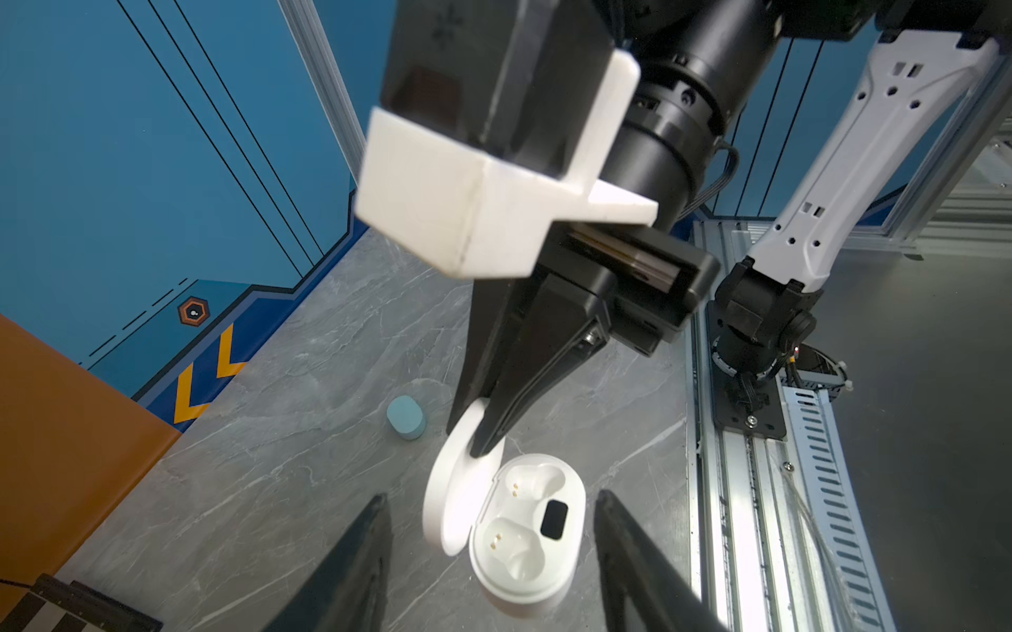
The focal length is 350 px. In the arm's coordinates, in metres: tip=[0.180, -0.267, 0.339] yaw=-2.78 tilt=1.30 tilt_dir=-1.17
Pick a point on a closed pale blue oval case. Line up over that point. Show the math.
Closed pale blue oval case: pixel (407, 417)
Spot straight below the gripper: (519, 569)
Offset right in the image ≈ -0.169 m
Offset up in the image ≈ 0.224 m
Image right, in the arm's axes = (cos(yaw), sin(yaw)) = (cos(-2.78), sin(-2.78)) = (-0.935, -0.354)
Image up, in the arm's axes = (-sin(yaw), cos(yaw)) = (0.354, -0.935)
Move = offset right × image right + offset up × image up = -0.169 × (-0.935, -0.354) + 0.224 × (0.354, -0.935) = (0.237, -0.150) m
Target = tip + move = (0.180, -0.267) + (0.237, -0.150) = (0.417, -0.417) m
Length of the move = √(0.237² + (-0.150)²) = 0.280 m
Lined up before the move (within 0.02 m)? 0.280 ≥ 0.02, so no
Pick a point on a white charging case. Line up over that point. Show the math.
White charging case: pixel (528, 538)
Spot straight below the gripper: (519, 569)
Offset right in the image ≈ 0.004 m
Offset up in the image ≈ 0.009 m
Image right, in the arm's axes = (cos(yaw), sin(yaw)) = (cos(-2.78), sin(-2.78)) = (-0.935, -0.354)
Image up, in the arm's axes = (-sin(yaw), cos(yaw)) = (0.354, -0.935)
Move = offset right × image right + offset up × image up = 0.004 × (-0.935, -0.354) + 0.009 × (0.354, -0.935) = (-0.001, -0.010) m
Target = tip + move = (0.180, -0.267) + (-0.001, -0.010) = (0.179, -0.277) m
Length of the move = √((-0.001)² + (-0.010)²) = 0.010 m
Lined up before the move (within 0.02 m)? 0.010 < 0.02, so yes
